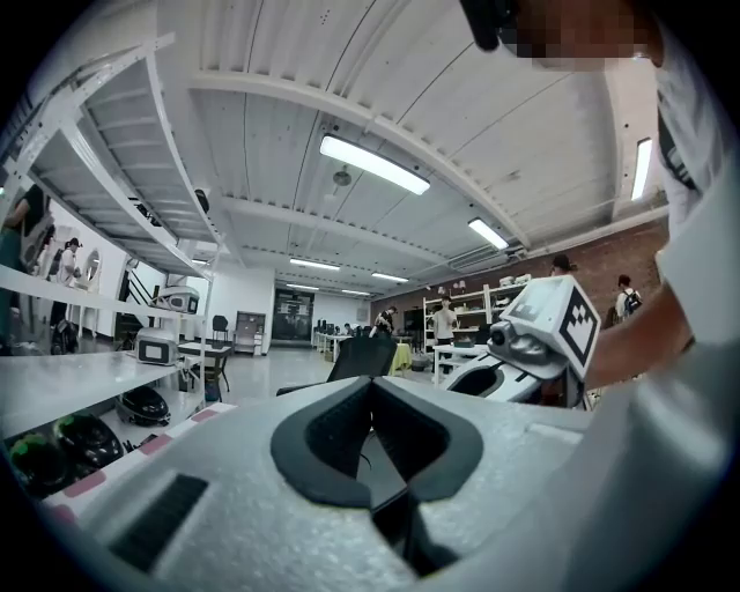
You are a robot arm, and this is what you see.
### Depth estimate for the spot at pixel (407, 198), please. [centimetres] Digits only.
241

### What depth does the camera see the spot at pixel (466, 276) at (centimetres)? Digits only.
452

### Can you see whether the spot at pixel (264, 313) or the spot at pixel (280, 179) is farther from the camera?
spot at pixel (264, 313)

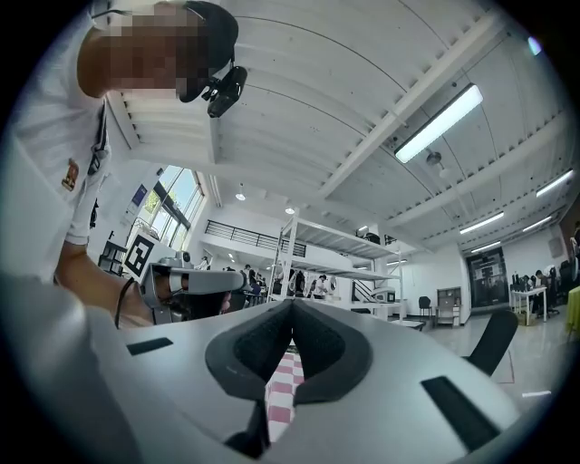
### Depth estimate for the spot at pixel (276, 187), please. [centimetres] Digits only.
223

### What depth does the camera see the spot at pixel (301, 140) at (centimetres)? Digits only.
167

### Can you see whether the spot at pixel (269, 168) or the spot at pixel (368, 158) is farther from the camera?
spot at pixel (269, 168)

